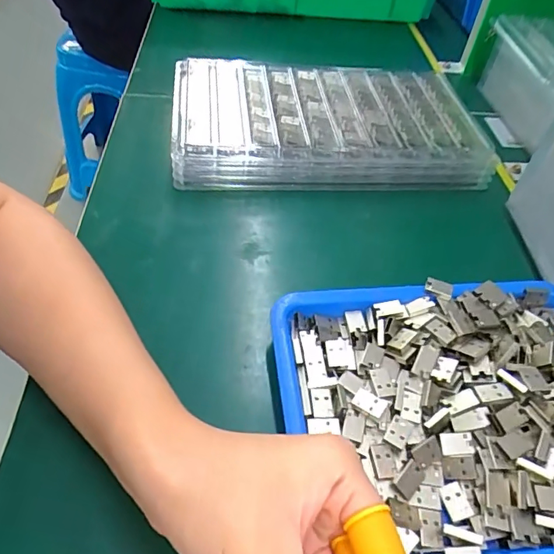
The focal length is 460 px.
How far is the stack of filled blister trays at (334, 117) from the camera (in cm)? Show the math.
Edge pixels: (170, 140), (490, 142)
Physical size: about 33.0 cm
Apparent size = sqrt((490 - 170)^2 + (142 - 140)^2) = 320 px
Distance = focal length * physical size / apparent size = 460 * 33.0 / 320 = 47.4 cm
